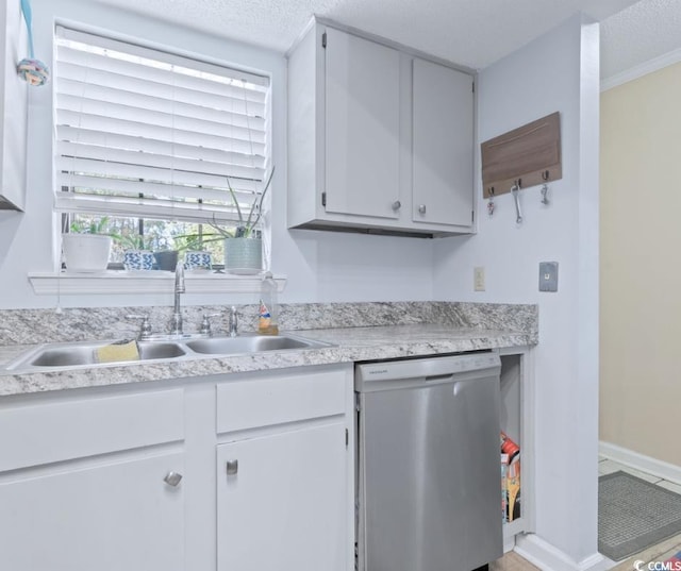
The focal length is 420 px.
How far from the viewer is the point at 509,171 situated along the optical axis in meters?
1.97

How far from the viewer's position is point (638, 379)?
8.49 feet

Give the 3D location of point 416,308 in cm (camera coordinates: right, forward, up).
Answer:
(43, 241, -13)

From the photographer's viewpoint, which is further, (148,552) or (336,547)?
(336,547)

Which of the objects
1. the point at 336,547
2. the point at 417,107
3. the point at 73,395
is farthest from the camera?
the point at 417,107

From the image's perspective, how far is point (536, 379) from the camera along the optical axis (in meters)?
1.82

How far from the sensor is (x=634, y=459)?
2.59m

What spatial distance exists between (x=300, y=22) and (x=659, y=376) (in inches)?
107

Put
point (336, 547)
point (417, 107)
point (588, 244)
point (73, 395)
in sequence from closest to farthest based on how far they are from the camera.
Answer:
point (73, 395) < point (336, 547) < point (588, 244) < point (417, 107)

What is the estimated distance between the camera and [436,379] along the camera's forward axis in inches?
60.1

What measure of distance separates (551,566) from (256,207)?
201 centimetres

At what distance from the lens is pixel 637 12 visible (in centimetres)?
195

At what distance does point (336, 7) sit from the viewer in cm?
170

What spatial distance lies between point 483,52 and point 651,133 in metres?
1.32

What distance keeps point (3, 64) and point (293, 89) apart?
1.11 m

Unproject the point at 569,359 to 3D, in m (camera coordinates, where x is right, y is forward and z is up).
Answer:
(0.92, 1.69, -0.30)

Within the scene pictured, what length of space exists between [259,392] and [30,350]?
80 centimetres

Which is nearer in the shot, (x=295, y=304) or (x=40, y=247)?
(x=40, y=247)

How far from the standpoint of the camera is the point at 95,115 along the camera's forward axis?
174cm

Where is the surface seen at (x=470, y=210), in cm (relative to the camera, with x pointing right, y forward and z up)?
(67, 216, 39)

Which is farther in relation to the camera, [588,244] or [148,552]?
[588,244]

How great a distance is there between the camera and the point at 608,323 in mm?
2781

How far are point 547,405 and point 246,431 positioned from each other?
1.26 m
